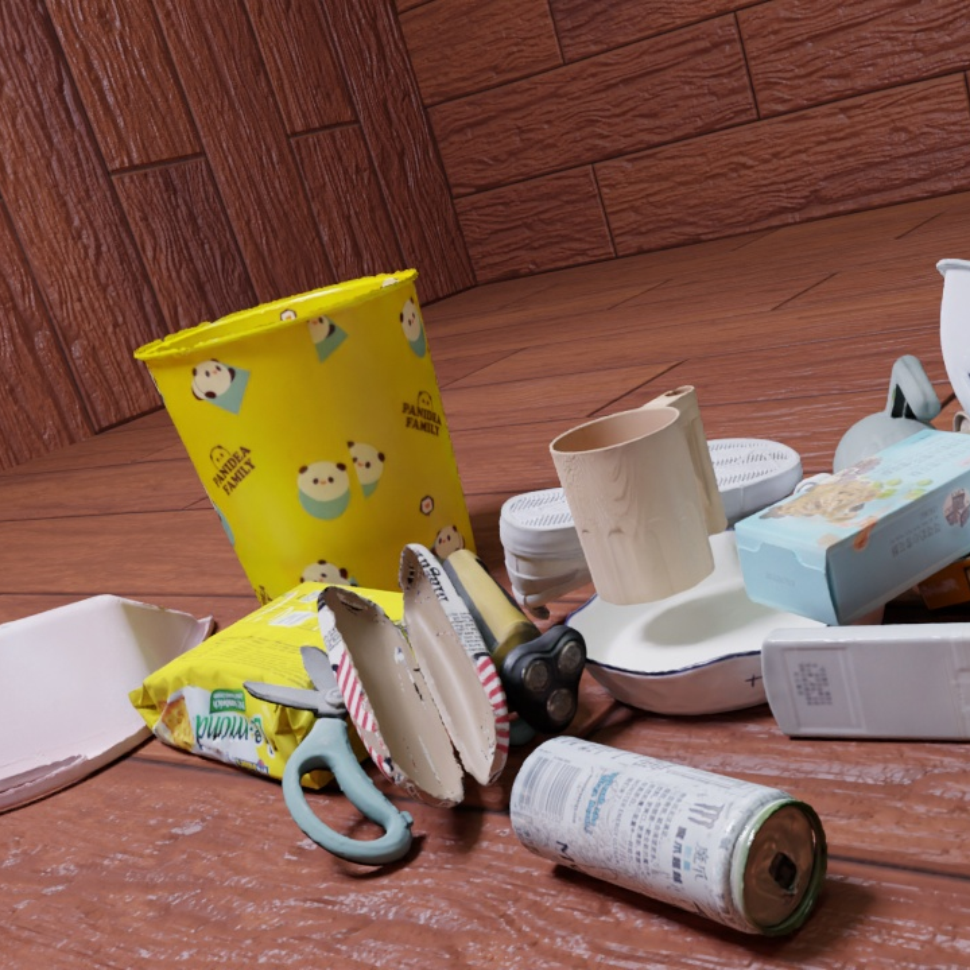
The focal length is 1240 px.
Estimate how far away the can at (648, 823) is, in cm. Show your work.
Opposite edges: (516, 775), (820, 885)
Real size ≈ 14.2 cm
Size in pixels = √((820 - 516)² + (885 - 775)²) = 323 px
Depth = focal length · real size / size in pixels = 1240 · 14.2 / 323 = 54.5 cm
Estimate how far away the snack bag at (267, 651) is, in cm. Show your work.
Opposite edges: (130, 701), (401, 594)
Real size ≈ 19.7 cm
Size in pixels = √((401 - 130)² + (701 - 594)²) = 291 px
Depth = focal length · real size / size in pixels = 1240 · 19.7 / 291 = 83.9 cm
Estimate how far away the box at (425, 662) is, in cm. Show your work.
Opposite edges: (343, 587), (453, 806)
Real size ≈ 13.4 cm
Size in pixels = √((453 - 343)² + (806 - 587)²) = 245 px
Depth = focal length · real size / size in pixels = 1240 · 13.4 / 245 = 67.8 cm
